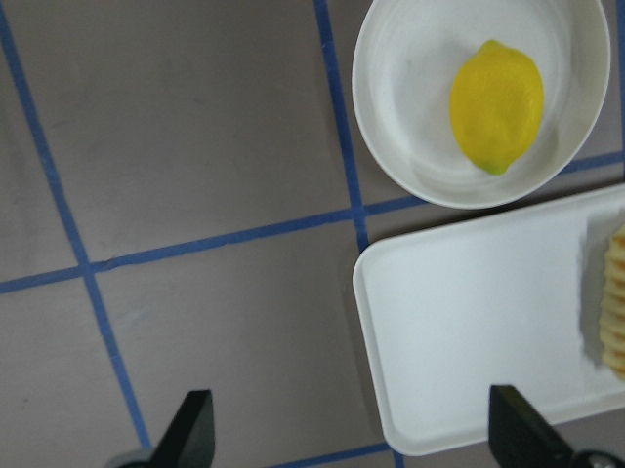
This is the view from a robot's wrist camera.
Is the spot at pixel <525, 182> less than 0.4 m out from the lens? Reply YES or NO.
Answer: YES
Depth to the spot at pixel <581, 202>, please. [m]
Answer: approx. 0.362 m
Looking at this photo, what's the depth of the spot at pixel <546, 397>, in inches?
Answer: approx. 16.0 in
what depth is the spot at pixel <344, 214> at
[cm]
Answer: approx. 35.8 cm
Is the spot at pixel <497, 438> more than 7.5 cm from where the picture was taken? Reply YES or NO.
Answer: YES
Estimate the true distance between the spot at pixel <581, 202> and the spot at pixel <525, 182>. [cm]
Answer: approx. 5.9 cm
